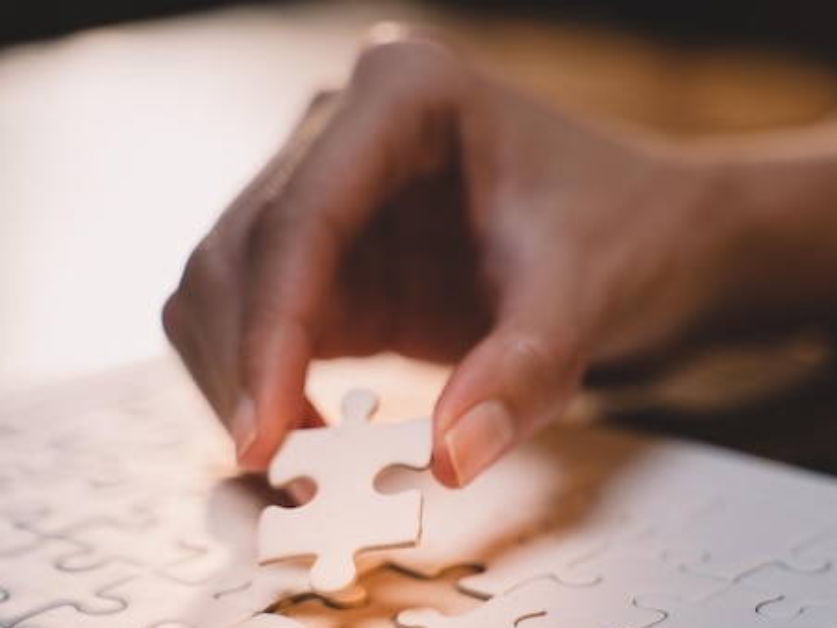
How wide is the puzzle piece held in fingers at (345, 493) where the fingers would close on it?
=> 27mm.
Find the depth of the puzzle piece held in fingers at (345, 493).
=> 382mm.
